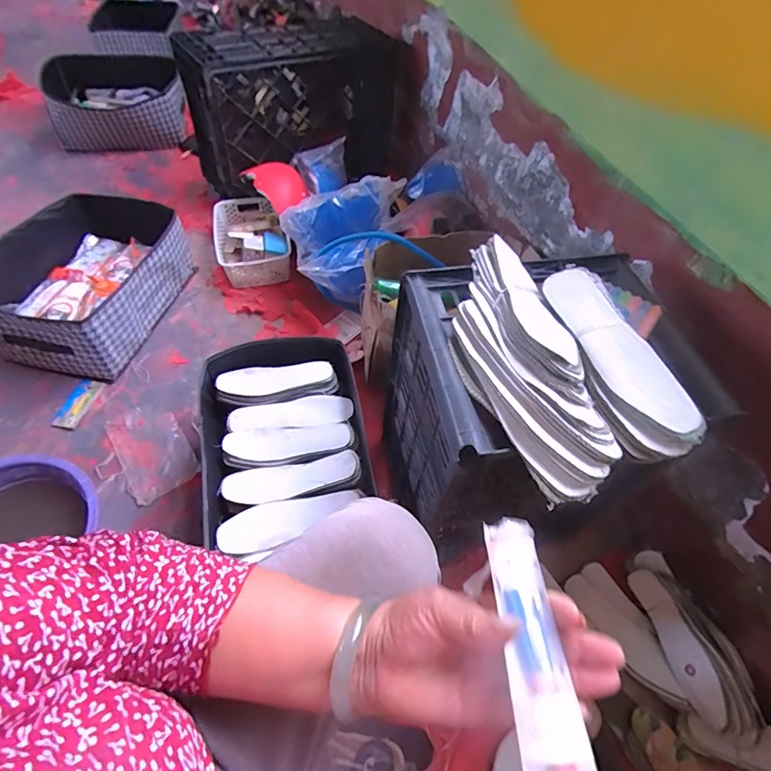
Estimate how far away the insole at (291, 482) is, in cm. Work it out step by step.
Edge pixels: (221, 494), (360, 467)
Actual span ≈ 24.1 cm
Apparent span = √((360 - 221)² + (494 - 467)²) = 142 px
Focal length ≈ 440 px
Depth = focal length · actual span / apparent span = 440 · 24.1 / 142 = 74.7 cm
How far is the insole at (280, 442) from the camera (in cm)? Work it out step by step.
Edge pixels: (222, 451), (354, 441)
Actual span ≈ 24.2 cm
Apparent span = √((354 - 222)² + (451 - 441)²) = 132 px
Depth = focal length · actual span / apparent span = 440 · 24.2 / 132 = 80.7 cm
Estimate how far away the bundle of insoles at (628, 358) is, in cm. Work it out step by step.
Edge pixels: (552, 273), (679, 457)
Actual span ≈ 24.2 cm
Apparent span = √((679 - 552)² + (457 - 273)²) = 224 px
Depth = focal length · actual span / apparent span = 440 · 24.2 / 224 = 47.5 cm
